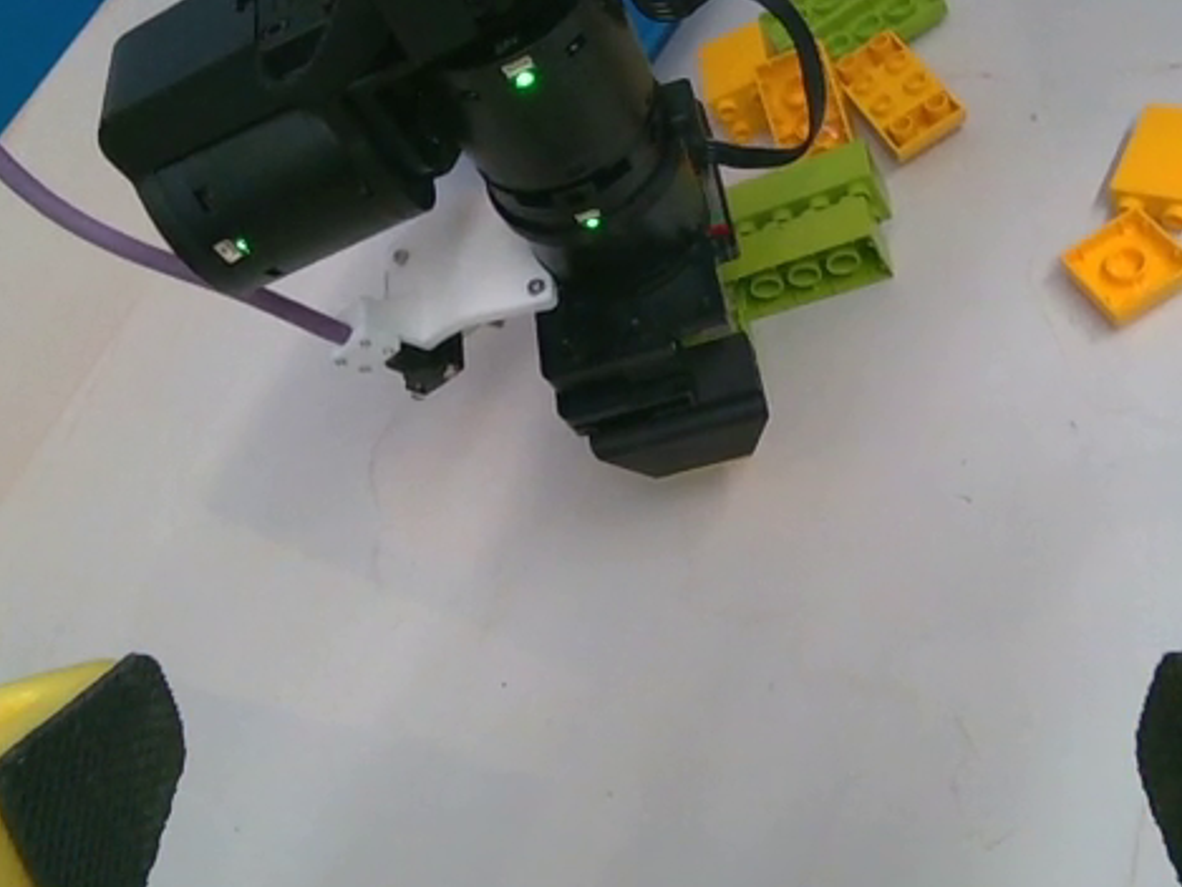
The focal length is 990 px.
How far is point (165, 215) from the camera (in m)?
0.243
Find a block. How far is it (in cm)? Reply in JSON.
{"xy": [1178, 157], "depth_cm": 34.2}
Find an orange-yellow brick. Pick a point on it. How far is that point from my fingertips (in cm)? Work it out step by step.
Where the fingertips would meet: at (655, 707), depth ≈ 9.4 cm
Orange-yellow brick: at (898, 94), depth ≈ 41.1 cm
Ahead = object depth - fingertip depth = 41.1 - 9.4 = 31.7 cm
Right of the fingertips ≈ 10.6 cm
Down from the fingertips ≈ -13.6 cm
Distance = √(ahead² + right² + down²) = √(31.7² + 10.6² + (-13.6)²) = 36.1 cm
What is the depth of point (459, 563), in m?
0.427
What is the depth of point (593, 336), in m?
0.305
